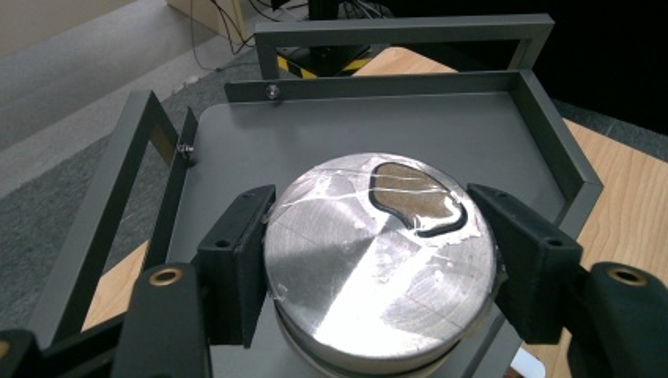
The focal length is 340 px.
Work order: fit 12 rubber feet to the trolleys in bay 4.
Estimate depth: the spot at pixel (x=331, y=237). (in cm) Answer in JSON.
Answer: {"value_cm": 8.1}
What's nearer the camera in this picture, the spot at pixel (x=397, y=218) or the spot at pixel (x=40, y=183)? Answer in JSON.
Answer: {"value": "spot at pixel (x=397, y=218)"}
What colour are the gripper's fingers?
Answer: Black
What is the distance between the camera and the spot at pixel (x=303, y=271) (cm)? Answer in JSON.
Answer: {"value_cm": 7.8}
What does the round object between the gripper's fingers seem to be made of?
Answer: It seems to be made of shiny metal.
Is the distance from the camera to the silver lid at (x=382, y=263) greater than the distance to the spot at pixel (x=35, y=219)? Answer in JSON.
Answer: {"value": false}
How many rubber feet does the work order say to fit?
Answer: The work order says to fit 12 rubber feet.
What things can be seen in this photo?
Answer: A round silver object, black gripper fingers, a grey tray with handles, a light wooden surface, some cables and a grey floor are in view.
